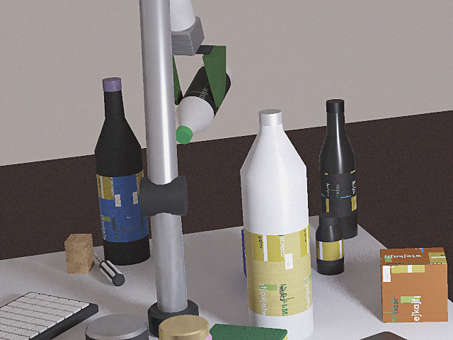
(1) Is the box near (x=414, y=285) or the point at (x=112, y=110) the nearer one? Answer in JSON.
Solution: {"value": "box near (x=414, y=285)"}
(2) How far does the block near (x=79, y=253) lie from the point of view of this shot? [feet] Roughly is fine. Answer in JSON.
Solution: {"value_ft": 6}
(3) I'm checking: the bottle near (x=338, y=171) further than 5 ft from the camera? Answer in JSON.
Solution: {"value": true}
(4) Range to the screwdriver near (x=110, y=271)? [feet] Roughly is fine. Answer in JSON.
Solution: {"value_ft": 6}
